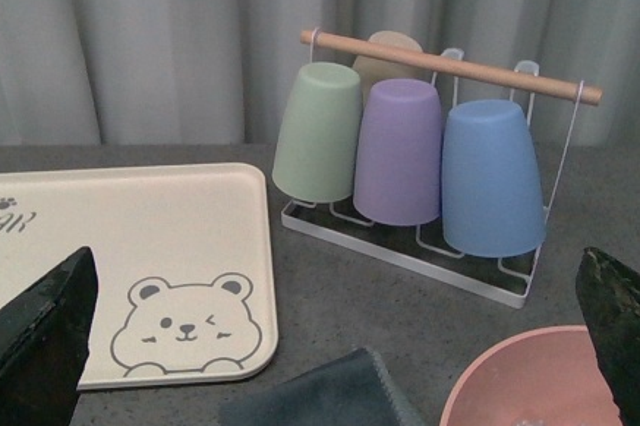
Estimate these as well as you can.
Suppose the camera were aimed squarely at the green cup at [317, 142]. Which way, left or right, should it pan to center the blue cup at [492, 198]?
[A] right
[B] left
A
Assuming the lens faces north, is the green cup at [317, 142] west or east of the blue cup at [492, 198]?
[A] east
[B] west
B
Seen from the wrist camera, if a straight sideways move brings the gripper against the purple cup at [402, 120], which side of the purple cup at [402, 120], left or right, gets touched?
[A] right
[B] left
B
